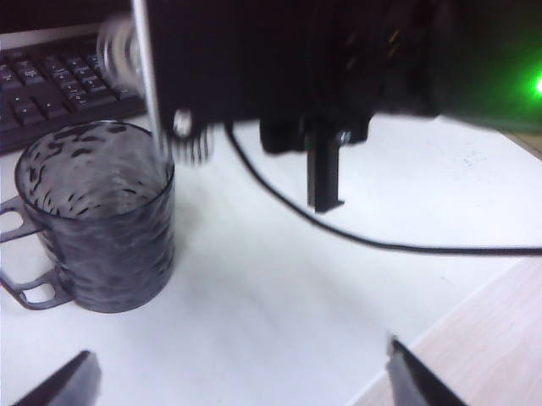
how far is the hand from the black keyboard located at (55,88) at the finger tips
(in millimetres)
approximately 347mm
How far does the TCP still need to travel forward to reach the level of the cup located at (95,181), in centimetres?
approximately 16.3cm
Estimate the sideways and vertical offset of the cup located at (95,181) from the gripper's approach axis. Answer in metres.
left: 0.112m, down: 0.031m
